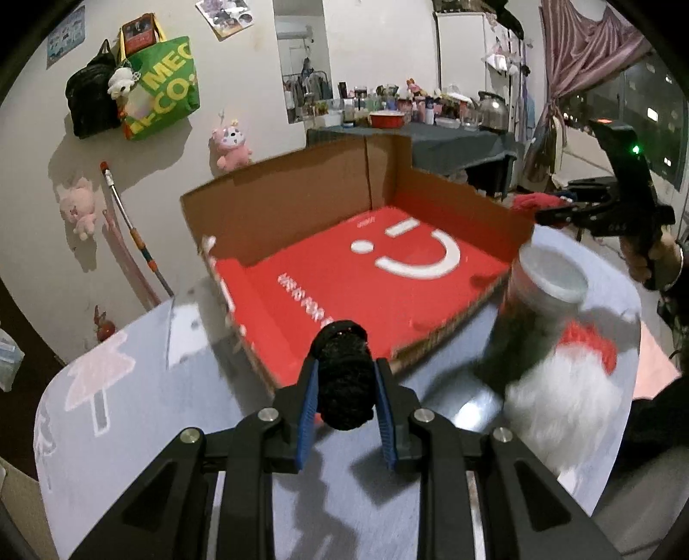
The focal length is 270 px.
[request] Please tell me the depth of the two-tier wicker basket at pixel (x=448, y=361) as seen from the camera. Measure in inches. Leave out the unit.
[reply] two-tier wicker basket not visible
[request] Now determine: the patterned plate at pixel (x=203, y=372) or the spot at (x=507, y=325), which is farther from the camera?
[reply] patterned plate not found
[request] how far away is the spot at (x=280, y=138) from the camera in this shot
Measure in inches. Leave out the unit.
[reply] 44.6
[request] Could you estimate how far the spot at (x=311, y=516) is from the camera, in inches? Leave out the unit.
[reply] 5.7
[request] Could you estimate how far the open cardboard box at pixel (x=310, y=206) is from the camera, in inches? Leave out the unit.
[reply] 14.8
